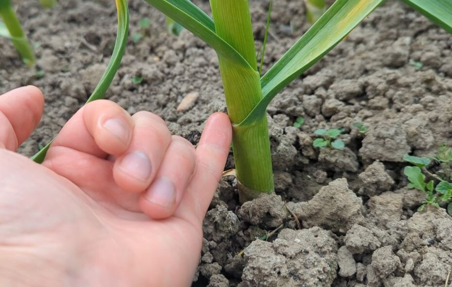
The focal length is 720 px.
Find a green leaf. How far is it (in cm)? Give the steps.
Location: (417, 160)
Endpoints: (403, 157), (429, 163)
Span in the image = √((429 − 403)² + (163 − 157)²) = 27 px
True span ≈ 1.7 cm
Distance = focal length × true span / span in the image = 720 × 1.7 / 27 = 45.3 cm
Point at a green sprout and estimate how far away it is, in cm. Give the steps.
Location: (328, 138)
Endpoints: (314, 139), (343, 141)
Span in the image = √((343 − 314)² + (141 − 139)²) = 29 px
True span ≈ 2.0 cm
Distance = focal length × true span / span in the image = 720 × 2.0 / 29 = 49.7 cm
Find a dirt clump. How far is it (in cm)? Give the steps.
Location: (331, 208)
Endpoints: (295, 213), (362, 203)
Span in the image = √((362 − 295)² + (213 − 203)²) = 68 px
True span ≈ 4.1 cm
Distance = focal length × true span / span in the image = 720 × 4.1 / 68 = 43.4 cm
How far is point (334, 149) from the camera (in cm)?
48.1
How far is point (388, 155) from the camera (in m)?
0.47
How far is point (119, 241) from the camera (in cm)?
37.5
